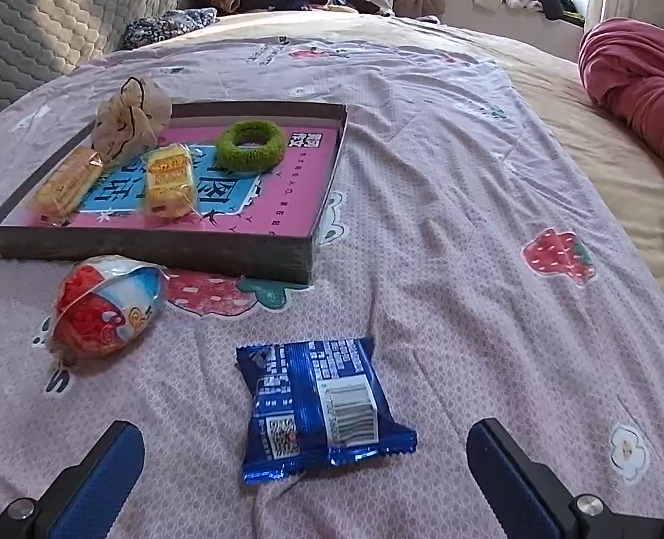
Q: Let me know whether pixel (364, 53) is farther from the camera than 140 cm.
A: no
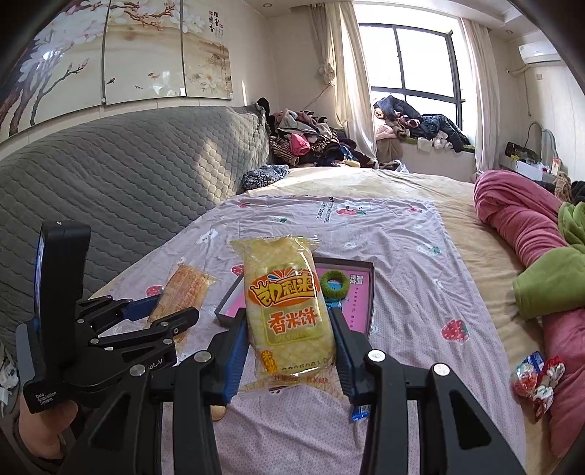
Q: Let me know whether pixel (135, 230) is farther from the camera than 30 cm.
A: yes
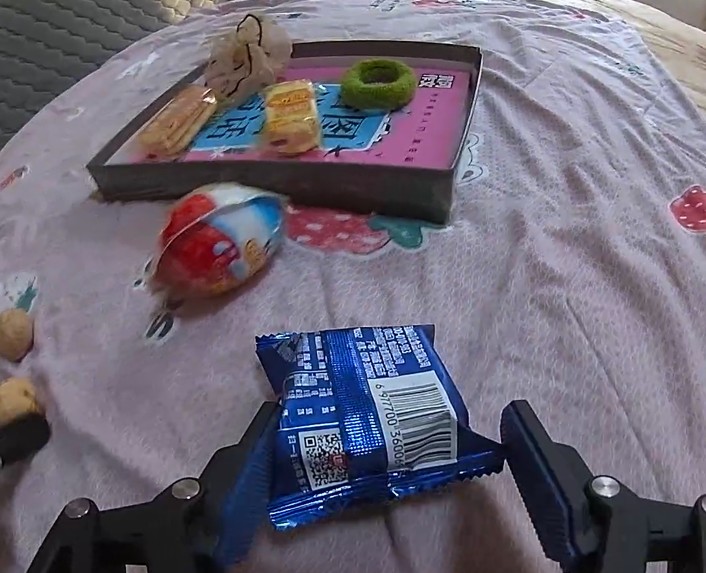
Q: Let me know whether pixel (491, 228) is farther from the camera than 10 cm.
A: yes
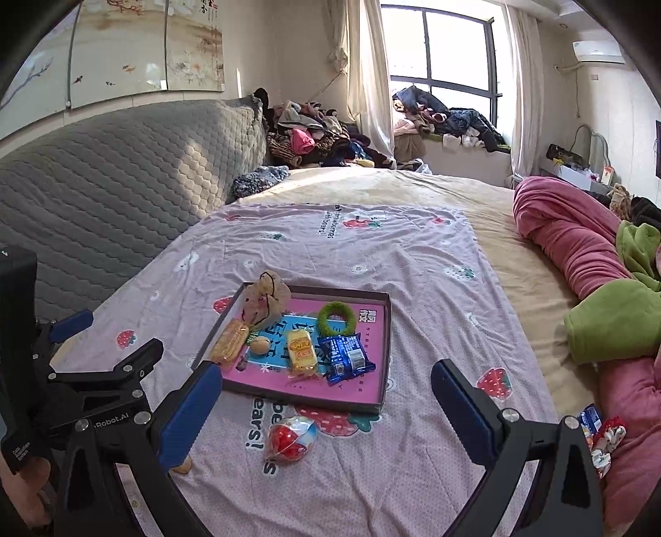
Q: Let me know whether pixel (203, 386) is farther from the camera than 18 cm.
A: no
